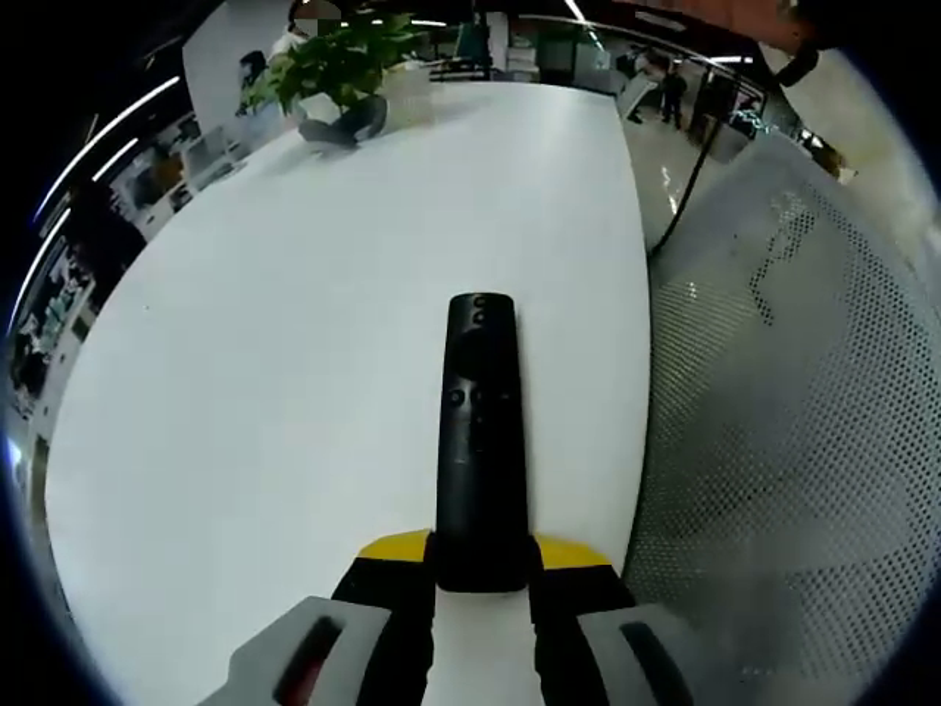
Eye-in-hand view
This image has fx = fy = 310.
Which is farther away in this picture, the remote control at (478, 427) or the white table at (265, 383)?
It's the white table.

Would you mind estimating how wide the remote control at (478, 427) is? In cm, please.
Close to 3.5 cm.

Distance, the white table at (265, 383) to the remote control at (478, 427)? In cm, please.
Straight line: 14.4 cm.

